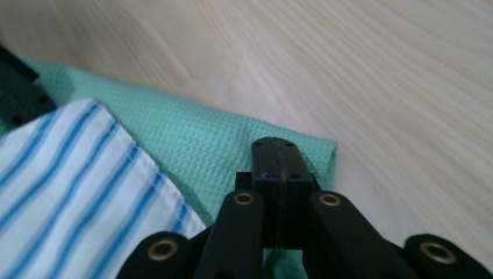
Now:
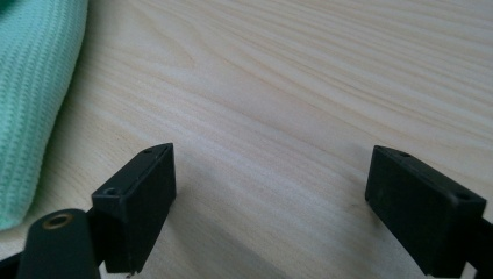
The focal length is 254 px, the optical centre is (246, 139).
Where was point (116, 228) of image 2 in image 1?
on the gripper
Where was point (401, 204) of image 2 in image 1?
on the gripper
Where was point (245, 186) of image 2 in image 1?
out of view
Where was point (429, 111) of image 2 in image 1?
out of view
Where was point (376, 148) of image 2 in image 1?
on the gripper
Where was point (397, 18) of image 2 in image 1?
out of view
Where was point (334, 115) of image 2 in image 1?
out of view
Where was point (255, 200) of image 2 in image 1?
out of view
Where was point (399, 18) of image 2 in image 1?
out of view
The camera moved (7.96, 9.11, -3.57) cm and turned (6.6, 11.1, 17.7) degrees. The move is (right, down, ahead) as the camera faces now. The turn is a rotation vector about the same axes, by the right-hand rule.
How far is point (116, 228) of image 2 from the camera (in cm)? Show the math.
Same point in image 1: it moves with the camera, so can't triangulate
Estimated depth ≈ 5.8 cm
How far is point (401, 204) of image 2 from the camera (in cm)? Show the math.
Same point in image 1: it moves with the camera, so can't triangulate
Estimated depth ≈ 7.2 cm
